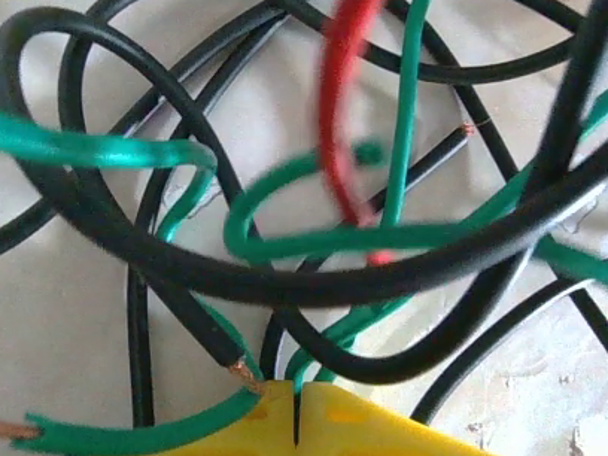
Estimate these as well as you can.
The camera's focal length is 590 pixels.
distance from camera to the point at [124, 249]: 5.3cm
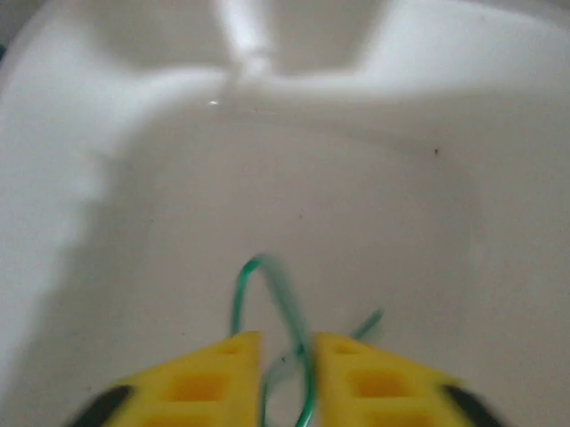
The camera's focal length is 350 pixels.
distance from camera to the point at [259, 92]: 12.7cm
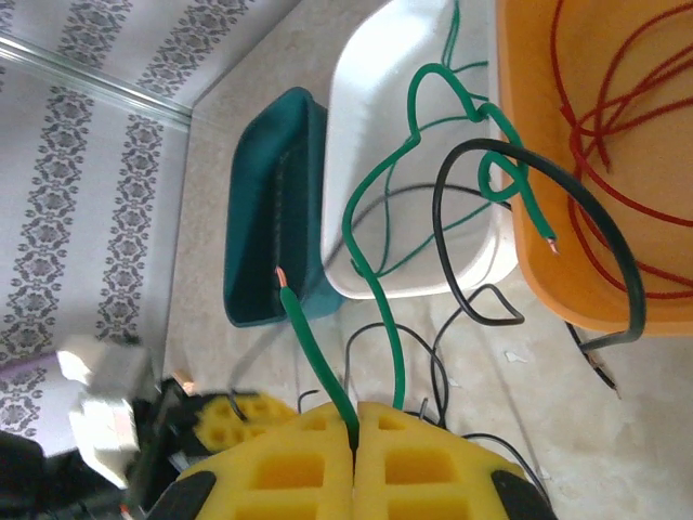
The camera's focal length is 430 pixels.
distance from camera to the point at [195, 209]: 77.3cm
